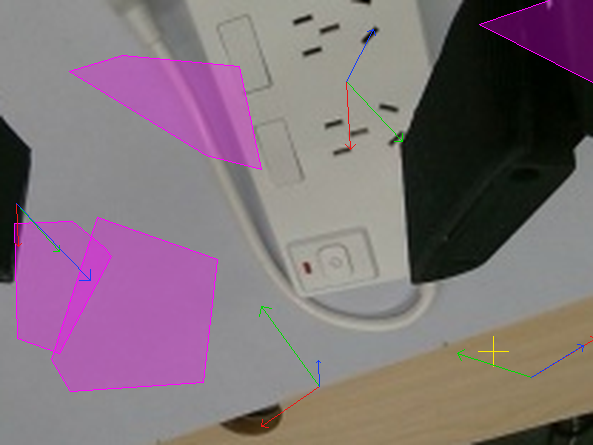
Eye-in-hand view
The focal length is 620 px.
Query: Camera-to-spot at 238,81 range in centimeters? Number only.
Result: 25.5
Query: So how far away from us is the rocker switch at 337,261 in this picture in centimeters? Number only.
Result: 29.3
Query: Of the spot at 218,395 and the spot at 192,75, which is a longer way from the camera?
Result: spot at 218,395
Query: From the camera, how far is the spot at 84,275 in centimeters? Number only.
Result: 34.3
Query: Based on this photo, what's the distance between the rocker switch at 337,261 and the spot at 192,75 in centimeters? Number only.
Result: 10.8
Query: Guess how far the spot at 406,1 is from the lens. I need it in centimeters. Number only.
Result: 23.8
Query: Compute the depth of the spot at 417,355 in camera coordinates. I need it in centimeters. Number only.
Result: 34.8
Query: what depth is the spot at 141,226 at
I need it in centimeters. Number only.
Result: 32.3
